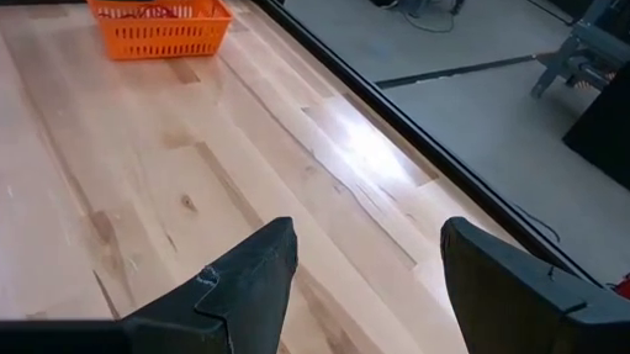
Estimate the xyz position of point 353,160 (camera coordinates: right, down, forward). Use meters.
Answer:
(0.043, -0.018, 0.445)

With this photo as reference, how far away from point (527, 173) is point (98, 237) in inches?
82.97

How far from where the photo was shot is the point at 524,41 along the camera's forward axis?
337.2 cm

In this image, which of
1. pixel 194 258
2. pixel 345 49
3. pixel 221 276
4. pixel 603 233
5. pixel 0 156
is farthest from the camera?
pixel 345 49

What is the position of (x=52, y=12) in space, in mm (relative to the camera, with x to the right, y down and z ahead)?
(-322, -202, 504)

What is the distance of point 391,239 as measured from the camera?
378 mm

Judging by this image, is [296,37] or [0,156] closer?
[0,156]

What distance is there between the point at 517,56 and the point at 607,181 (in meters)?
1.389

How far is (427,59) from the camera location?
2.642 meters

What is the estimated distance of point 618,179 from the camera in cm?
218.1

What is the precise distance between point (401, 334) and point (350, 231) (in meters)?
0.101

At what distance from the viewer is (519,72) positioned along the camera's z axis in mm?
2912

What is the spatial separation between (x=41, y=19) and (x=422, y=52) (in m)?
2.547

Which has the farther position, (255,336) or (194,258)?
(194,258)

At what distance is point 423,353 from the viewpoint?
1.003ft

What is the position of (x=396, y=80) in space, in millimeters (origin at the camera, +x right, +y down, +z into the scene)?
(481, -566, 2329)

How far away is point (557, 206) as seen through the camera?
1.872m

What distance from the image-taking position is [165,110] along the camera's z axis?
0.428 meters

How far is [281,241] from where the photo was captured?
8.9cm

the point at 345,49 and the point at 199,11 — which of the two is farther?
the point at 345,49

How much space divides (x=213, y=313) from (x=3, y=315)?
27.6 cm

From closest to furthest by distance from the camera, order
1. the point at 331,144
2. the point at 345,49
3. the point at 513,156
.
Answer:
the point at 331,144 < the point at 513,156 < the point at 345,49

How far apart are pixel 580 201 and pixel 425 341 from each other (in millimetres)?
2056
